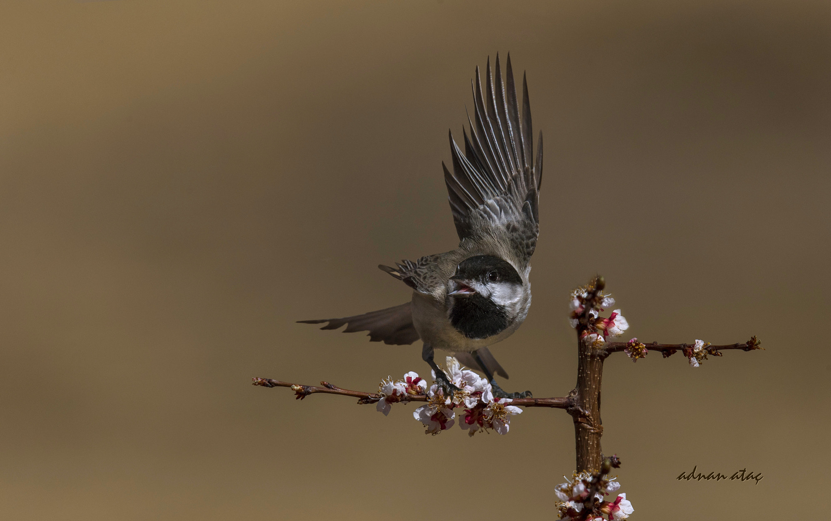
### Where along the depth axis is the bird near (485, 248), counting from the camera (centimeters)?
Around 26.0 centimeters.

